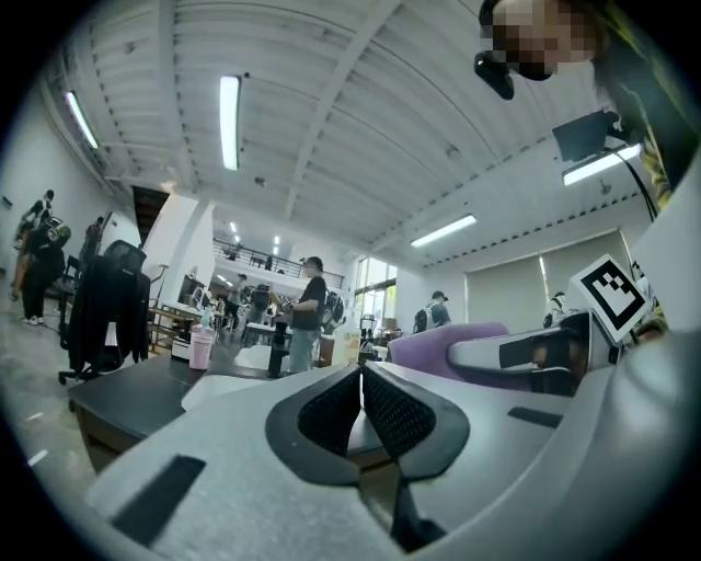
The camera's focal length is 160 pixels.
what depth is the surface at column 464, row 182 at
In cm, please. 174.1 centimeters
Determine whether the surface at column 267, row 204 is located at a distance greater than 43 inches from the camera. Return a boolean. true
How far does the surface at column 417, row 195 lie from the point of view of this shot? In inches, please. 84.8 inches
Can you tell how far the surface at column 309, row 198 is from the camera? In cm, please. 250.0 centimeters
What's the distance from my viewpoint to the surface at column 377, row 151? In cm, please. 161.0 centimeters
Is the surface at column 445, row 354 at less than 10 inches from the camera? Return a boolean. true
